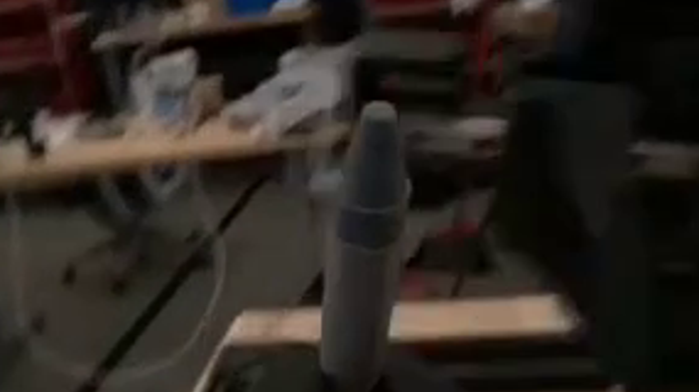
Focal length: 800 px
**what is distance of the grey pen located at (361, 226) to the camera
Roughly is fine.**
0.1 m

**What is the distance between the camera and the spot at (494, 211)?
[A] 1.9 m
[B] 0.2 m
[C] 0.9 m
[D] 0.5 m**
B

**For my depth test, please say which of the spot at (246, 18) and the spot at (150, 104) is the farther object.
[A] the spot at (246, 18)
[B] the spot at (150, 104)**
A

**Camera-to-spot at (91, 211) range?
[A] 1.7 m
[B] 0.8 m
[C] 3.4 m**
C

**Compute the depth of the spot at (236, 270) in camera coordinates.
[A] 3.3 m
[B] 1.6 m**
A

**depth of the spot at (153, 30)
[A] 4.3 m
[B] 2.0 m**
A

